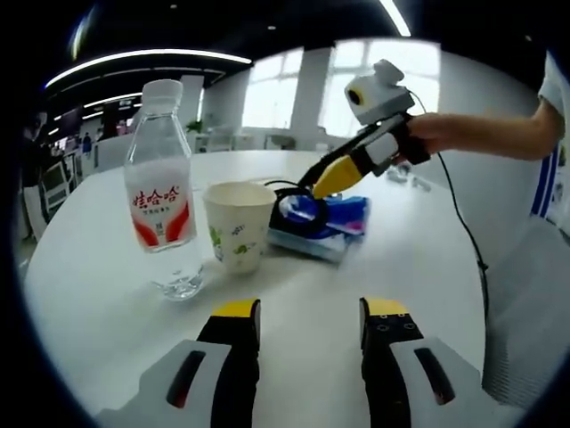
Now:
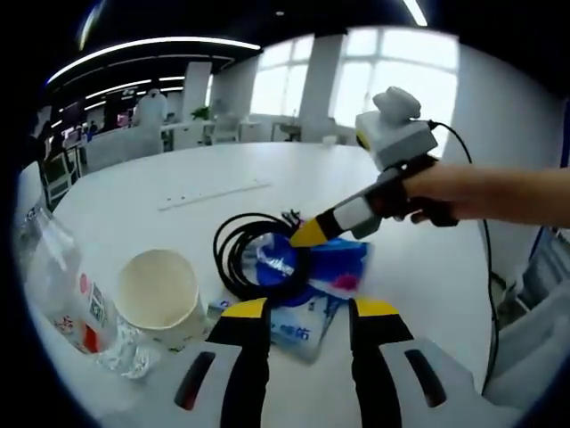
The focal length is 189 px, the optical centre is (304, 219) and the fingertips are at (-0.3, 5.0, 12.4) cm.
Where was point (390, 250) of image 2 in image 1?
[384, 218]
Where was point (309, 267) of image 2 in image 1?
[327, 214]
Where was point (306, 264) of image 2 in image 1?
[324, 213]
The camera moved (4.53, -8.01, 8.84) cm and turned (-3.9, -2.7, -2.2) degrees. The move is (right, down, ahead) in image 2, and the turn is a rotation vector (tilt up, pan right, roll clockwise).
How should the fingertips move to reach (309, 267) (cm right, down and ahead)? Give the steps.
Match in image 1: (327, 214)
Lens distortion: small
Corrected for the turn = (327, 214) rotated by (3.9, 2.7, 2.2) degrees = (337, 202)
Shift in y = 202 - 267 = -65 px
Pixels from centre = 202 - 219 = -17 px
Depth = (focal length · move down - pixels from centre · move ahead) / shift = (189 · (-8.01) - (-17) · 8.84) / (-65) = (-1513.89 - (-150.28)) / (-65) = -1363.61 / (-65) = 21.0 cm
Right of the camera ≈ 0.6 cm
Down from the camera ≈ 5.5 cm
Offset = (right, down, depth) - fingertips = (0.6, 5.5, 21.0) - (-0.3, 5.0, 12.4) = (0.9, 0.5, 8.6) cm
Between the fingers? no
